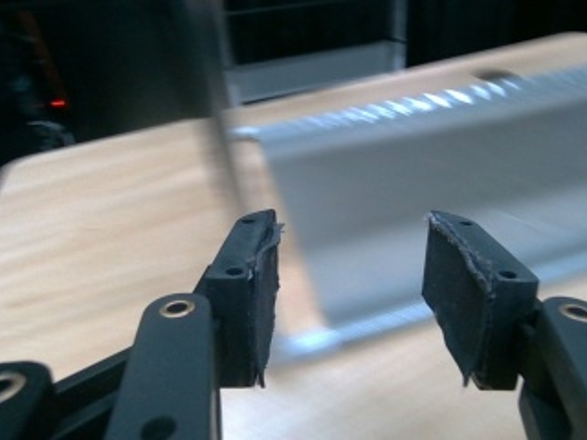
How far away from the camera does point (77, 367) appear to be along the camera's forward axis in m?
0.202

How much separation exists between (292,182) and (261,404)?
186mm

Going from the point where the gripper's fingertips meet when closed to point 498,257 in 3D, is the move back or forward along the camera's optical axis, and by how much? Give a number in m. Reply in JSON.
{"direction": "back", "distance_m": 0.035}

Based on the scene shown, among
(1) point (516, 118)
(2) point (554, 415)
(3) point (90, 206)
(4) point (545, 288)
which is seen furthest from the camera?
(1) point (516, 118)

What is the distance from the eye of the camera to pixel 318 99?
1.548 ft

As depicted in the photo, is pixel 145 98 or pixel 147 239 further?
pixel 145 98

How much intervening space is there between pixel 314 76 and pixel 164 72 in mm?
608

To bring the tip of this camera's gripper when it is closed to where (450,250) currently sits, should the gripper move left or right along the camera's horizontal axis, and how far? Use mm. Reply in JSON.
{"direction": "right", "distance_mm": 20}

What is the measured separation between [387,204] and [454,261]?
200 mm

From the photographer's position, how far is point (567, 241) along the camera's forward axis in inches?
9.10

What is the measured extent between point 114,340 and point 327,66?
1676mm

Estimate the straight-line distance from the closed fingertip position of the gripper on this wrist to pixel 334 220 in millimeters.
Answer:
163

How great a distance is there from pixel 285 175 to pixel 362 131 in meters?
0.106

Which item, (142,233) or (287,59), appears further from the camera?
(287,59)

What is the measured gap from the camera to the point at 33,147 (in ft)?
4.144

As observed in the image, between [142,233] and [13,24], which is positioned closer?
[142,233]

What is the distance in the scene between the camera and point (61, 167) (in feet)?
1.289

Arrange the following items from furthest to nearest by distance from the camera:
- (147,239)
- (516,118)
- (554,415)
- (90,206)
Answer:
(516,118), (90,206), (147,239), (554,415)

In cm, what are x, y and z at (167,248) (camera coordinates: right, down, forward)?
(-8.4, 1.9, 27.1)

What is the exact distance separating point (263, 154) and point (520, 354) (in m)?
0.318

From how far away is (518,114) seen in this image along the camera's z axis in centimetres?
38.2

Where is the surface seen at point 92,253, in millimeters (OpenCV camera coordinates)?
(-136, 23, 276)

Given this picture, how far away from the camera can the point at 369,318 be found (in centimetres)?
20.4

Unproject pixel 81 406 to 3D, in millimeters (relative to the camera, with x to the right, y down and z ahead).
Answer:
(-34, 30, 65)

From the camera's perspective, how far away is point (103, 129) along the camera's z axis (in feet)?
5.671

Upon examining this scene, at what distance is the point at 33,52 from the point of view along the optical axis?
155.2 cm

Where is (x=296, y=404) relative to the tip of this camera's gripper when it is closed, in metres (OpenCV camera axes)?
(-0.014, 0.072, 0.059)
